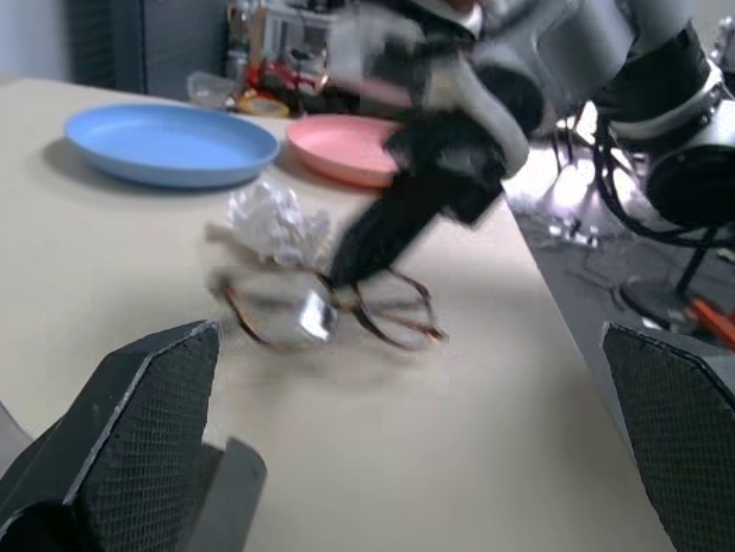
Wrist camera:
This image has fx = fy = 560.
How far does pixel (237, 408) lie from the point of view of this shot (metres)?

0.260 m.

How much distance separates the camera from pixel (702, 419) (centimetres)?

7.3 cm.

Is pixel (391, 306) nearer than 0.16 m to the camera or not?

No.

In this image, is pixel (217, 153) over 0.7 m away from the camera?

No.

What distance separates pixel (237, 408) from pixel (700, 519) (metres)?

0.218 m.

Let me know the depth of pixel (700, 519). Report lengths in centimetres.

7.3 cm.

